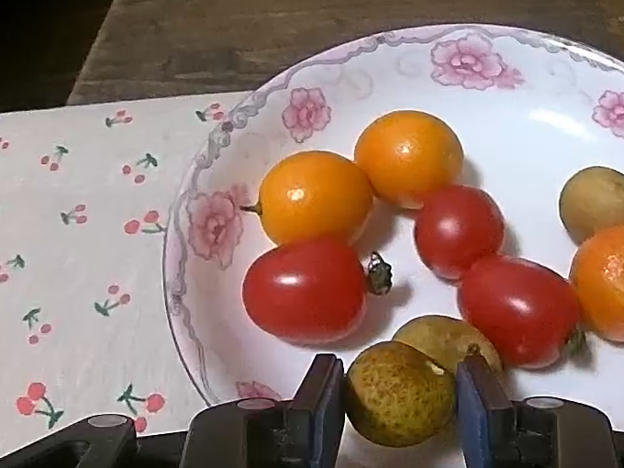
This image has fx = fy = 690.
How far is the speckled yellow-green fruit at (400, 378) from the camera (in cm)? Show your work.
True size ≈ 2.4 cm
Edge pixels: (400, 341), (400, 446)
Size in pixels = 446 - 341 = 105 px
Depth = focal length * true size / size in pixels = 690 * 2.4 / 105 = 15.8 cm
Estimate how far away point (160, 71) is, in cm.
31.4
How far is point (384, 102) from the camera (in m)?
0.256
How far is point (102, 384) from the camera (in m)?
0.201
